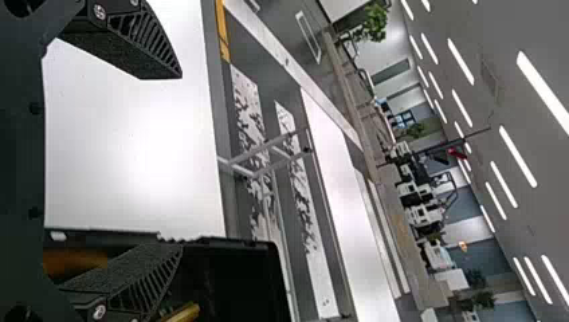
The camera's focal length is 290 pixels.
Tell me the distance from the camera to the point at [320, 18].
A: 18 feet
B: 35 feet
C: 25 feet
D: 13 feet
C
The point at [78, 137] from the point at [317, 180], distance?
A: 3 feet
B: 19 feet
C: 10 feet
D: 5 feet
C
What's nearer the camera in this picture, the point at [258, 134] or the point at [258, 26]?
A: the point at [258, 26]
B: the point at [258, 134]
B
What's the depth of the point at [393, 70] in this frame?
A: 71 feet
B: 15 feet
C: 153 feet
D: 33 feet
D
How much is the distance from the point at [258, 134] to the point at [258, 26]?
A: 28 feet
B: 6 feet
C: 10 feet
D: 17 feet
B
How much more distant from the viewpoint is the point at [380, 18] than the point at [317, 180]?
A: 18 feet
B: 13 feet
B
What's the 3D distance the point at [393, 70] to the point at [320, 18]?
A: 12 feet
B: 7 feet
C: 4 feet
A
